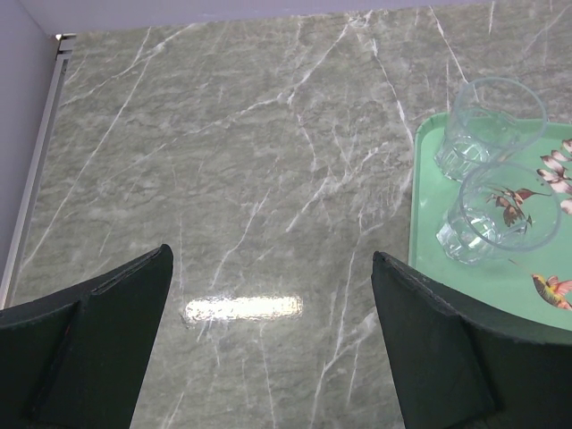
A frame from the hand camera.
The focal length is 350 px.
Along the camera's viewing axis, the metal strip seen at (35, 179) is 46 centimeters out.
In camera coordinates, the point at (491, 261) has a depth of 37 centimeters.
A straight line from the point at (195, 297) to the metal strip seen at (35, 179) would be 28 centimeters long.
